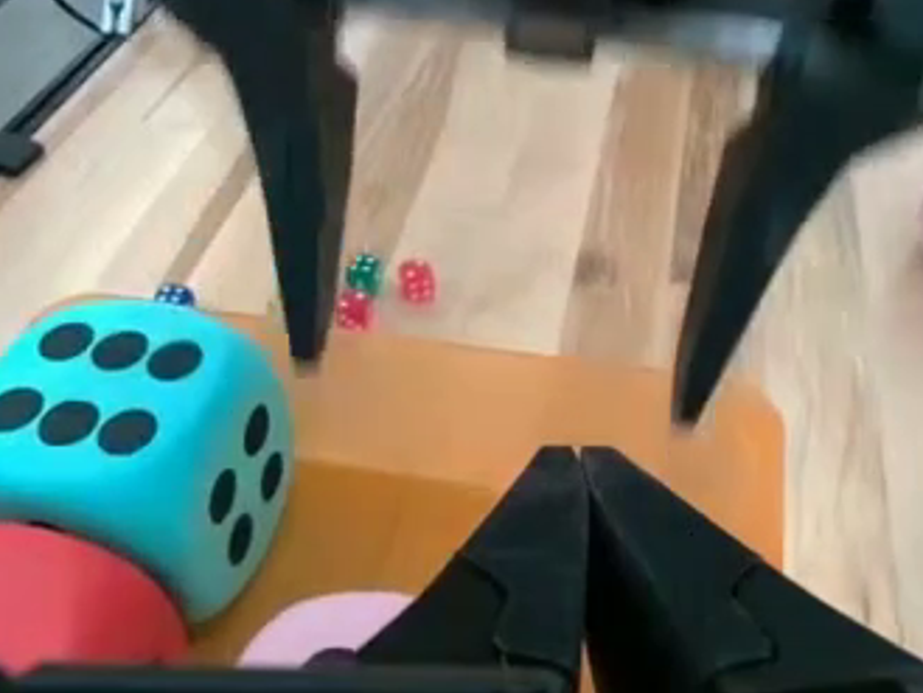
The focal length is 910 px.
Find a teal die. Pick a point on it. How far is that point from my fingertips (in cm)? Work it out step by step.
Where the fingertips would meet: pixel (581, 480), depth ≈ 10.9 cm
Teal die: pixel (119, 444), depth ≈ 25.9 cm
Forward = object depth − fingertip depth = 25.9 − 10.9 = 15.0 cm
Right of the fingertips ≈ -11.7 cm
Down from the fingertips ≈ 1.6 cm
Straight-line distance = √(forward² + right² + down²) = √(15.0² + (-11.7)² + 1.6²) = 19.1 cm
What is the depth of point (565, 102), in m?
0.531
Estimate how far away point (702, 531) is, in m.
0.080
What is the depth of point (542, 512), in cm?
8.4
